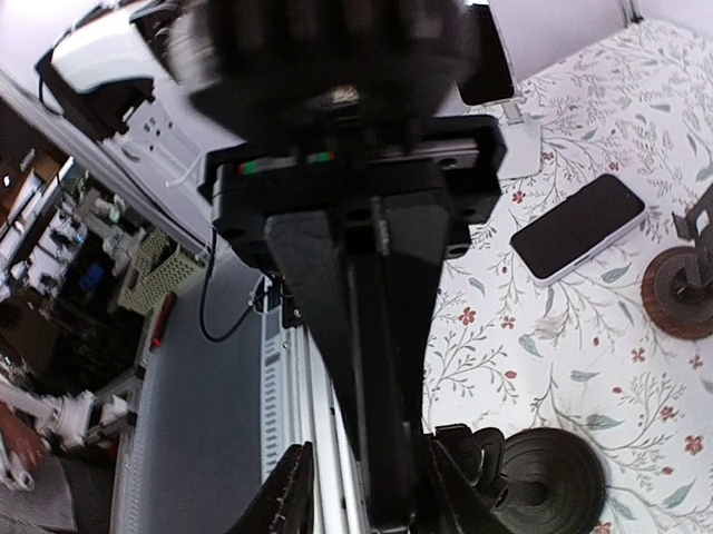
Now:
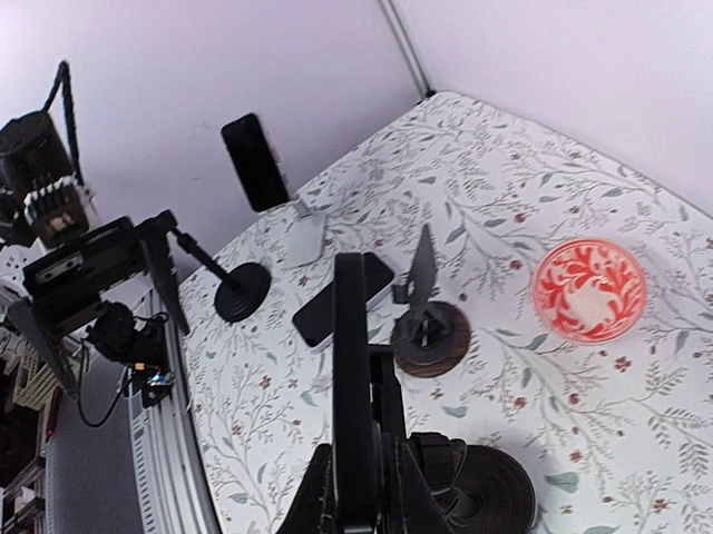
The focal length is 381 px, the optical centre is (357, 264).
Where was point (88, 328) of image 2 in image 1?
hidden
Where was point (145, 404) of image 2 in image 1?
[286, 323]
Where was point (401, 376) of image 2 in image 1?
[654, 333]
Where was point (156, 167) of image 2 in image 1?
hidden
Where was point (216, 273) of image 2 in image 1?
hidden
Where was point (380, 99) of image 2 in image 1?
[585, 15]
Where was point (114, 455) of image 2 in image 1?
[235, 379]
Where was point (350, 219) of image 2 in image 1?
[572, 135]
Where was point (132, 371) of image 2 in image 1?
[270, 281]
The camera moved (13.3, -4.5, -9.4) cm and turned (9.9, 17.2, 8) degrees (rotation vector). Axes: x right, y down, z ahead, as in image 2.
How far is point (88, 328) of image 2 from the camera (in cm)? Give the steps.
Match in image 1: hidden, so can't triangulate
Depth: about 49.4 cm
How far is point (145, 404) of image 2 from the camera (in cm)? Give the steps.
Match in image 1: (286, 323)
Lens distortion: too large to triangulate
Depth: about 55.1 cm
